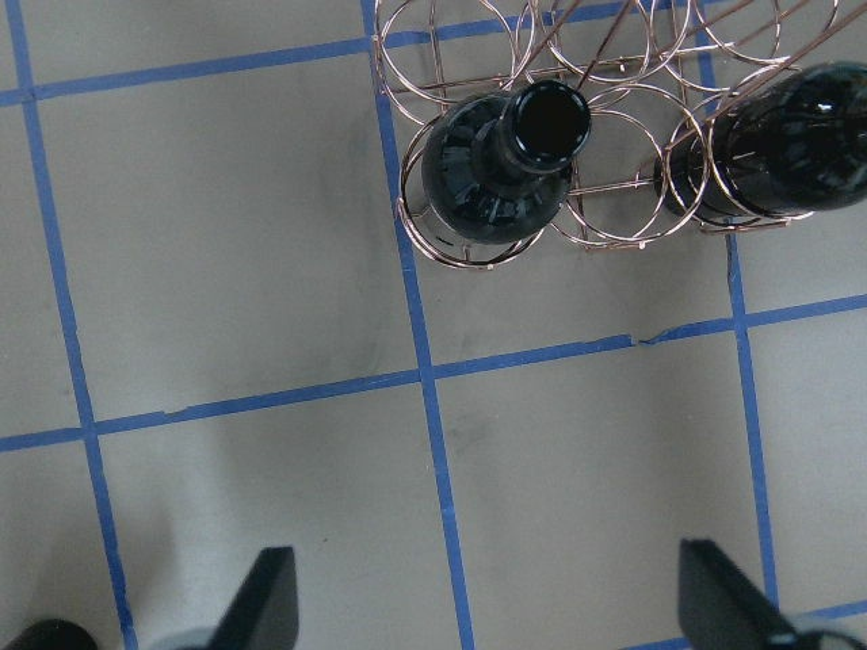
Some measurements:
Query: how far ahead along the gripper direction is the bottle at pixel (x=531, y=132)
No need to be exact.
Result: 5 cm
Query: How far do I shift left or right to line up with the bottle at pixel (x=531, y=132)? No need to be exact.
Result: right by 2 cm
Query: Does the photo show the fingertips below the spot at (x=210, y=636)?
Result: no
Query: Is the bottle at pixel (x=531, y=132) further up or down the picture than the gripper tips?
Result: up
